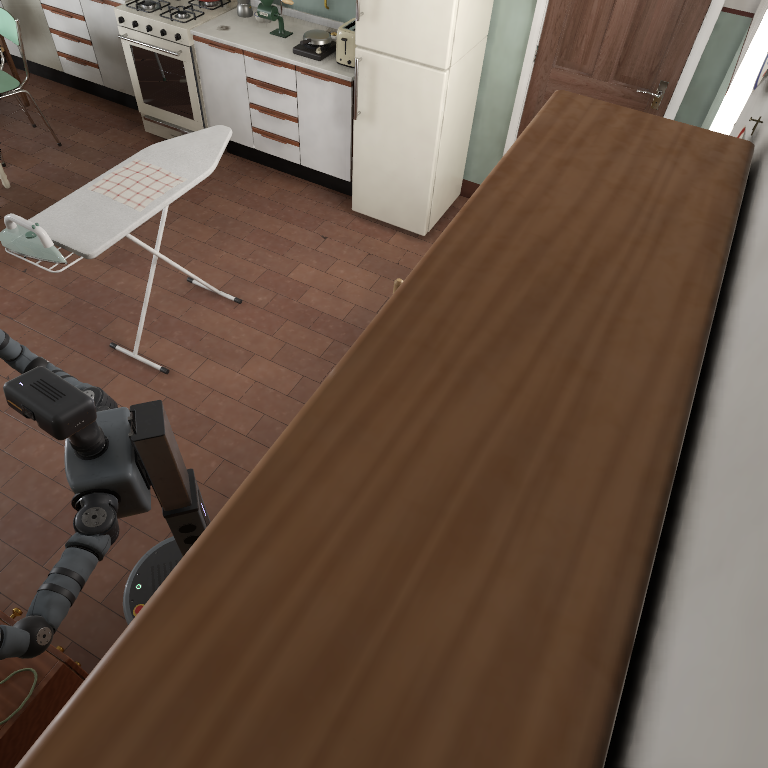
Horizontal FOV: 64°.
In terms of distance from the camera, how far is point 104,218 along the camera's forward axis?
2530 mm

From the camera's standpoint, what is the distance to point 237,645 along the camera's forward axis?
1.256ft

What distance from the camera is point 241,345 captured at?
330.7 centimetres

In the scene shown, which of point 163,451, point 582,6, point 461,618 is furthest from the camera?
point 582,6

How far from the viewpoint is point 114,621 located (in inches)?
92.08

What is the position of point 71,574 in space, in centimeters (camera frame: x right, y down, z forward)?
(-67.6, 41.2, 131.5)

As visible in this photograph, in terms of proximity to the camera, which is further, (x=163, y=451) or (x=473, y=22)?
(x=473, y=22)

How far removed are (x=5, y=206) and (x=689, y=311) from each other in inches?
177.40

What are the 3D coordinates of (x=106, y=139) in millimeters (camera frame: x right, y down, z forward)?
(-2094, -1845, 4587)

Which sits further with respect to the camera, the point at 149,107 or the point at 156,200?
the point at 149,107

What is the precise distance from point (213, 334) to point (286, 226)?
1061mm

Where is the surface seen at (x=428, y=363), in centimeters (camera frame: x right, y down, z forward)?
(4.0, -1.8, 54.7)

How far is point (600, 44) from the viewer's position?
3.295m

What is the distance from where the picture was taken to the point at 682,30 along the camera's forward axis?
10.077ft

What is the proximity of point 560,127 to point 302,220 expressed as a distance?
11.146 ft

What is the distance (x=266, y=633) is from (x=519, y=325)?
358mm

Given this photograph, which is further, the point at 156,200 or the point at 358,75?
the point at 358,75

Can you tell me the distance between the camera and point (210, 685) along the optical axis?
367mm

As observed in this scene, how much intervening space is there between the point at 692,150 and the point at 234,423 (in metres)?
2.484

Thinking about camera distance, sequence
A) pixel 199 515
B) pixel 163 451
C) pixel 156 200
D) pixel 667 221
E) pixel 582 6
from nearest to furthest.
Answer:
pixel 667 221, pixel 163 451, pixel 199 515, pixel 156 200, pixel 582 6

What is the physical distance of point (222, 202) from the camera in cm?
415.0

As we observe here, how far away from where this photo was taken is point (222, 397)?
306.9 centimetres

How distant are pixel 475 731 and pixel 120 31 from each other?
484.4 centimetres
